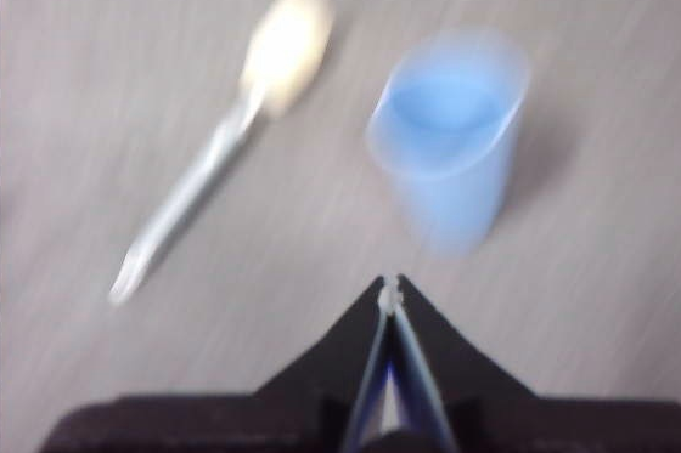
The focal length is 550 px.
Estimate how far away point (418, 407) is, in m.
0.092
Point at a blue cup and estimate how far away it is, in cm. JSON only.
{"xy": [445, 119], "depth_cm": 36.0}
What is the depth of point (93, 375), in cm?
38.0
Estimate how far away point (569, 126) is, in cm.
44.8
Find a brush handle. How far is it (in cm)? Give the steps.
Pixel: (158, 233)
Endpoints: (109, 300), (262, 91)
Size in pixels = √((262 - 109)² + (300 - 91)²) = 259 px
True size ≈ 21.3 cm
Depth = focal length × true size / size in pixels = 550 × 21.3 / 259 = 45.2 cm
